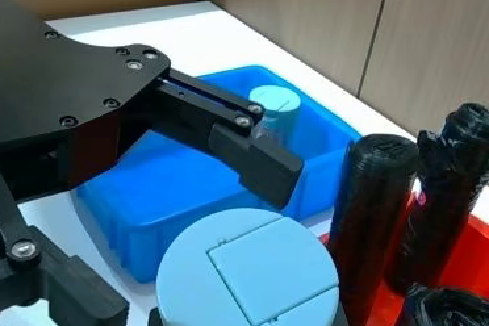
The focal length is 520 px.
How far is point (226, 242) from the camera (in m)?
0.14
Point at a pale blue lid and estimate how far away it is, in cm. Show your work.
Location: (246, 278)
Endpoints: (159, 305), (337, 305)
Size in pixels = 337 - 159 = 178 px
Real size ≈ 4.4 cm
Depth = focal length * real size / size in pixels = 520 * 4.4 / 178 = 12.9 cm
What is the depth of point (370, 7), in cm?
63.2
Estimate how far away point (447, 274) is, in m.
0.42
